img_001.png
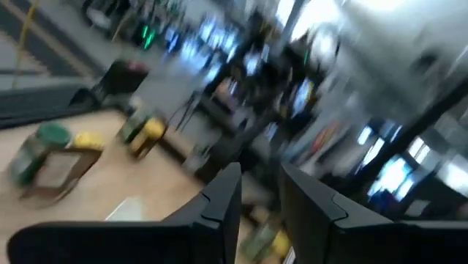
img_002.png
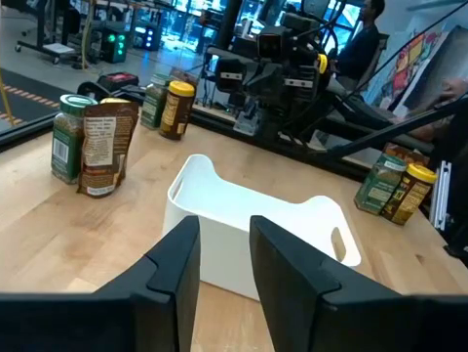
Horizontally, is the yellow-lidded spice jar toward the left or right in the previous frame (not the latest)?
left
